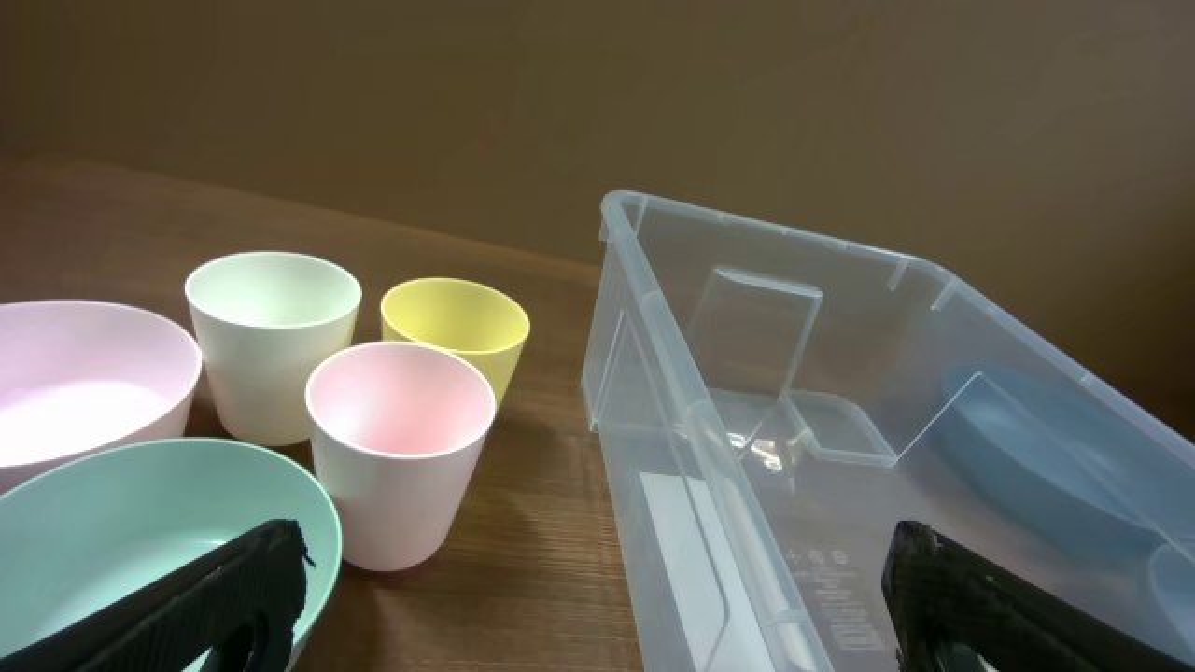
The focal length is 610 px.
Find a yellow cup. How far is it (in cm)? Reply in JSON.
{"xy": [450, 314], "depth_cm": 34.8}
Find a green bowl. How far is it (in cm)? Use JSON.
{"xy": [118, 516], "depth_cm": 23.7}
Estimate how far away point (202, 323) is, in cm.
27.0
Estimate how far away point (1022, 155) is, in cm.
60.7
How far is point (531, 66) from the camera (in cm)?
52.9
